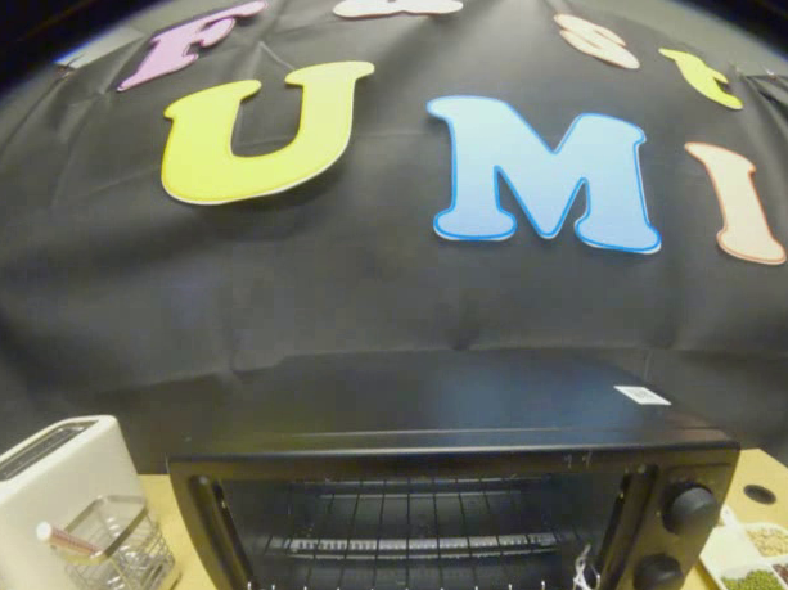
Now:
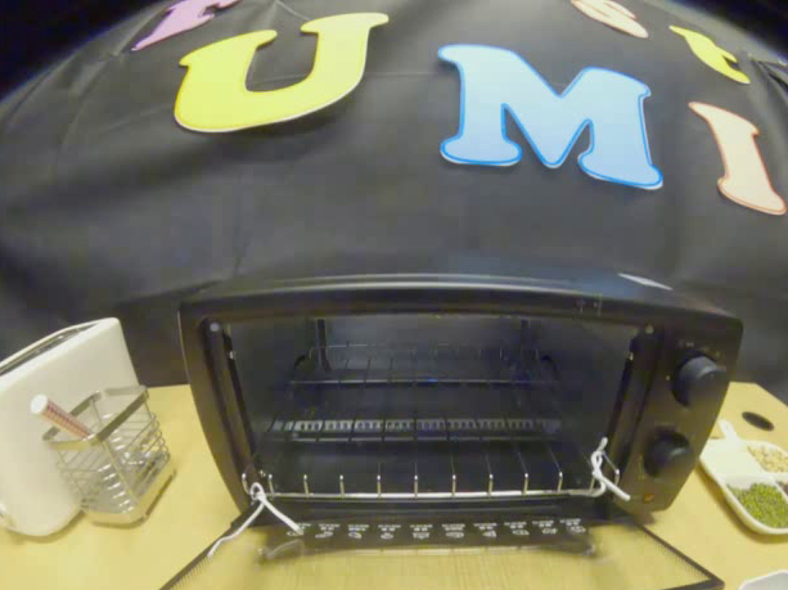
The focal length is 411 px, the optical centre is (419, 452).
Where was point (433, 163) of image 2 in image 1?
[427, 241]
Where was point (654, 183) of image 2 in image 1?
[652, 246]
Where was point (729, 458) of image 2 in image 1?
[727, 548]
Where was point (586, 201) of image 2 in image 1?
[584, 272]
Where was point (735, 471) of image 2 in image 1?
[732, 561]
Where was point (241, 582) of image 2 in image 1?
out of view
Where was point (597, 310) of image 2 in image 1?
[587, 461]
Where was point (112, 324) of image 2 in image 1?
[111, 424]
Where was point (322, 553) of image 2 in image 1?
out of view
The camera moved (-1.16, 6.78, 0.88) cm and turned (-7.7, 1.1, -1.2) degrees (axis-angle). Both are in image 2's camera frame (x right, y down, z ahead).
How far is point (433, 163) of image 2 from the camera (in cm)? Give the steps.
Same point in image 1: (427, 241)
Lens distortion: too large to triangulate
Depth by eye ≈ 43.2 cm
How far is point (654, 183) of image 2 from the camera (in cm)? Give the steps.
Same point in image 1: (652, 246)
Lens distortion: too large to triangulate
Depth by eye ≈ 43.3 cm
